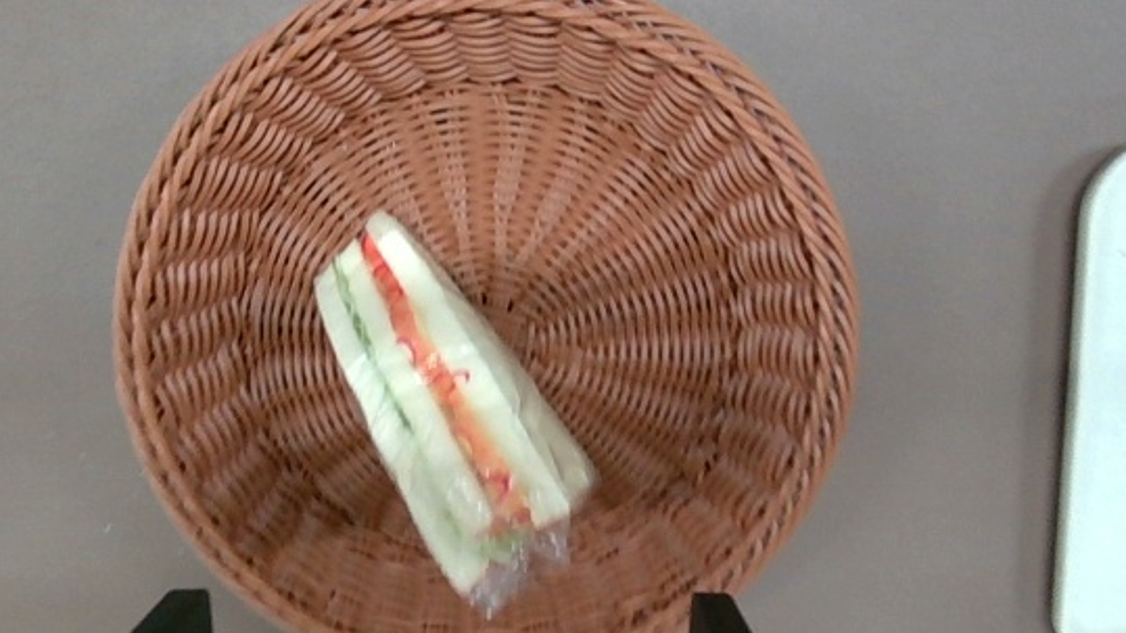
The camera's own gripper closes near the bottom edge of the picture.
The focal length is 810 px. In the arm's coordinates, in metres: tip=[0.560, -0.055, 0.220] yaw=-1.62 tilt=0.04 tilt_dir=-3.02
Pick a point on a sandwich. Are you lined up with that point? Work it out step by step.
Sandwich: pixel (452, 408)
Spot straight below the gripper: (477, 434)
Error right in the image ≈ -0.009 m
Error up in the image ≈ 0.007 m
Image right, in the arm's axes = (cos(yaw), sin(yaw)) = (cos(-1.62), sin(-1.62)) = (-0.049, -0.999)
Image up, in the arm's axes = (-sin(yaw), cos(yaw)) = (0.999, -0.049)
Move = error right × image right + error up × image up = -0.009 × (-0.049, -0.999) + 0.007 × (0.999, -0.049) = (0.007, 0.009) m
Target = tip + move = (0.560, -0.055) + (0.007, 0.009) = (0.567, -0.046) m
Distance to move = √(0.007² + 0.009²) = 0.011 m
Lined up (within 0.02 m)? 0.011 < 0.02, so yes
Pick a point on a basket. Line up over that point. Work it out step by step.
Basket: pixel (679, 293)
Spot straight below the gripper: (477, 434)
Error right in the image ≈ 0.086 m
Error up in the image ≈ 0.033 m
Image right, in the arm's axes = (cos(yaw), sin(yaw)) = (cos(-1.62), sin(-1.62)) = (-0.049, -0.999)
Image up, in the arm's axes = (-sin(yaw), cos(yaw)) = (0.999, -0.049)
Move = error right × image right + error up × image up = 0.086 × (-0.049, -0.999) + 0.033 × (0.999, -0.049) = (0.029, -0.088) m
Target = tip + move = (0.560, -0.055) + (0.029, -0.088) = (0.589, -0.143) m
Distance to move = √(0.029² + (-0.088)²) = 0.093 m
Lined up already (within 0.02 m)? 0.093 ≥ 0.02, so no
